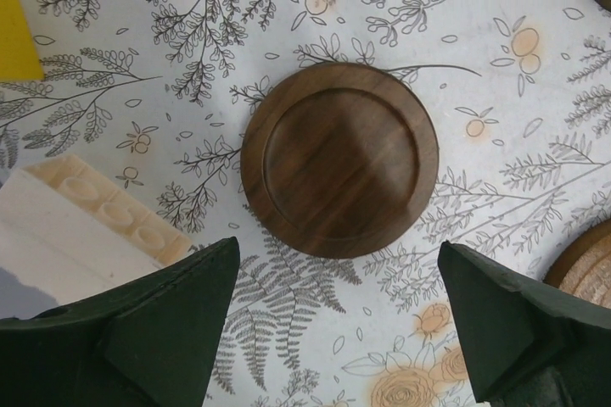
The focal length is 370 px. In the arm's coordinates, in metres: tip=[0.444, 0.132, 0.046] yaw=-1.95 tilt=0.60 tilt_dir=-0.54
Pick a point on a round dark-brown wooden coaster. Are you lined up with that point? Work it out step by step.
Round dark-brown wooden coaster: pixel (340, 160)
Going straight down, the gripper lands at: (335, 232)
Gap right in the image: about 0.002 m
Gap up in the image: about 0.034 m
Image right, in the arm's axes = (cos(yaw), sin(yaw)) = (cos(-1.95), sin(-1.95)) = (-0.370, -0.929)
Image up, in the arm's axes = (-sin(yaw), cos(yaw)) = (0.929, -0.370)
Move = gap right * image right + gap up * image up = 0.002 * (-0.370, -0.929) + 0.034 * (0.929, -0.370) = (0.031, -0.014) m
Goal = tip + move = (0.444, 0.132) + (0.031, -0.014) = (0.475, 0.118) m
Distance to move = sqrt(0.031^2 + (-0.014)^2) = 0.034 m
Lined up (within 0.02 m)? 0.034 >= 0.02, so no
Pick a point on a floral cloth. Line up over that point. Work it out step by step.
Floral cloth: pixel (557, 86)
Going straight down, the gripper lands at: (335, 232)
Gap right in the image: about 0.105 m
Gap up in the image: about 0.068 m
Image right, in the arm's axes = (cos(yaw), sin(yaw)) = (cos(-1.95), sin(-1.95)) = (-0.370, -0.929)
Image up, in the arm's axes = (-sin(yaw), cos(yaw)) = (0.929, -0.370)
Move = gap right * image right + gap up * image up = 0.105 * (-0.370, -0.929) + 0.068 * (0.929, -0.370) = (0.024, -0.123) m
Goal = tip + move = (0.444, 0.132) + (0.024, -0.123) = (0.468, 0.009) m
Distance to move = sqrt(0.024^2 + (-0.123)^2) = 0.125 m
Lined up to begin with (within 0.02 m)? 0.125 >= 0.02, so no
